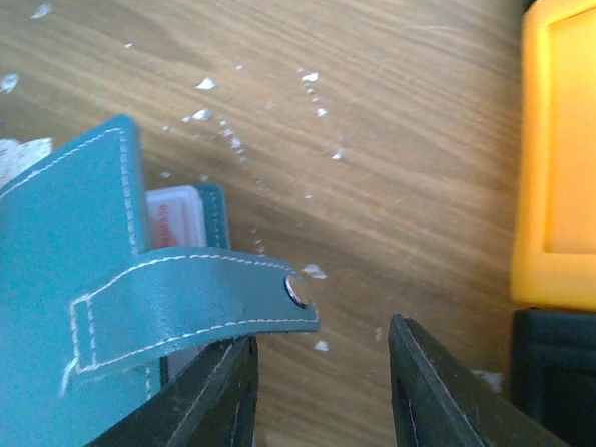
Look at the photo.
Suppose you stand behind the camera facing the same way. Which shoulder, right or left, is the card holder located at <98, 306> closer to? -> Left.
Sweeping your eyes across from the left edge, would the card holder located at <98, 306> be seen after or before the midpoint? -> Before.
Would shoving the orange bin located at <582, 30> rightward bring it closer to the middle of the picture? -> No.
